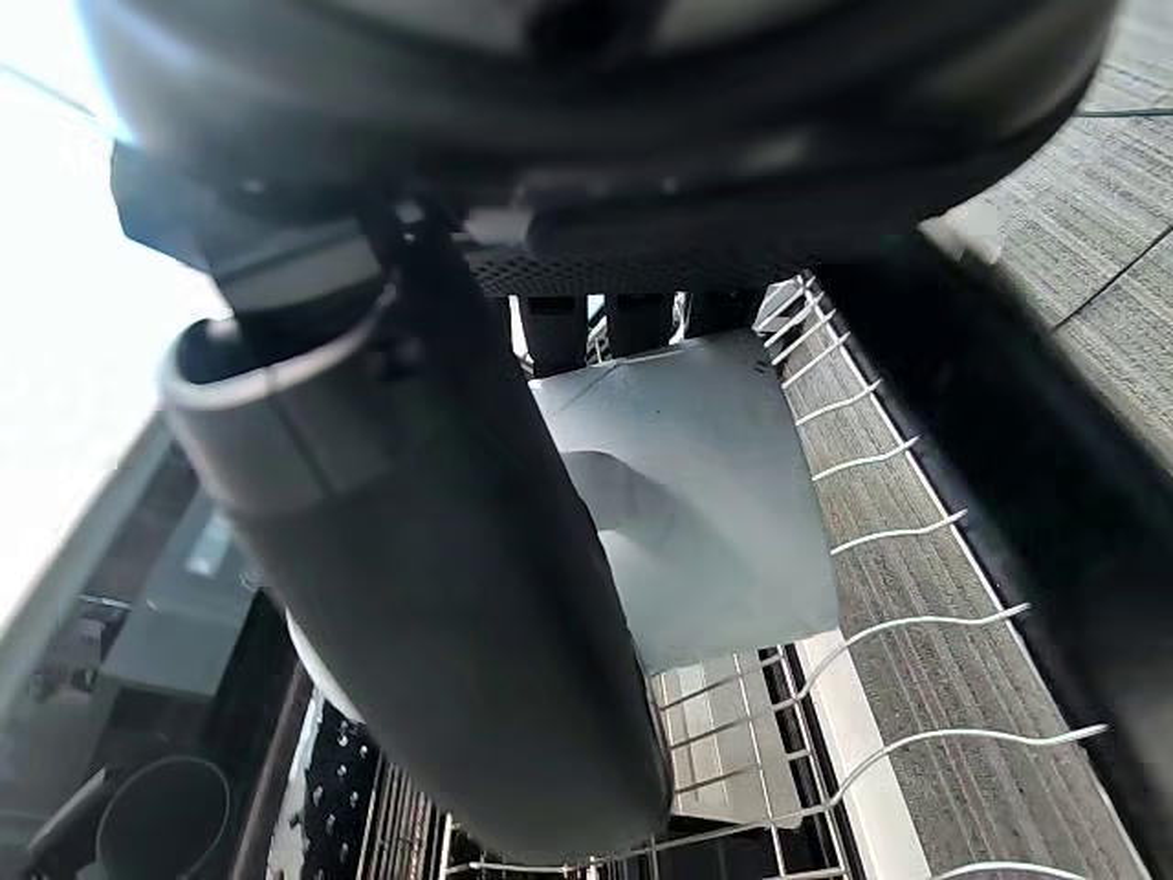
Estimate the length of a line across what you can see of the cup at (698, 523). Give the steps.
Actual span ≈ 6.3 cm
Edges: (648, 357), (737, 650)
Apparent span = √((737 - 648)² + (650 - 357)²) = 306 px
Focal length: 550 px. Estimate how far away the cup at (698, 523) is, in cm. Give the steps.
Distance from the camera = focal length · actual span / apparent span = 550 · 6.3 / 306 = 11.3 cm
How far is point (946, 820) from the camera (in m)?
0.54
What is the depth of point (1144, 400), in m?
0.54
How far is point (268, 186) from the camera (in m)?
0.04
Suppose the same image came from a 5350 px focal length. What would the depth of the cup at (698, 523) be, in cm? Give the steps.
Distance from the camera = focal length · actual span / apparent span = 5350 · 6.3 / 306 = 110.1 cm
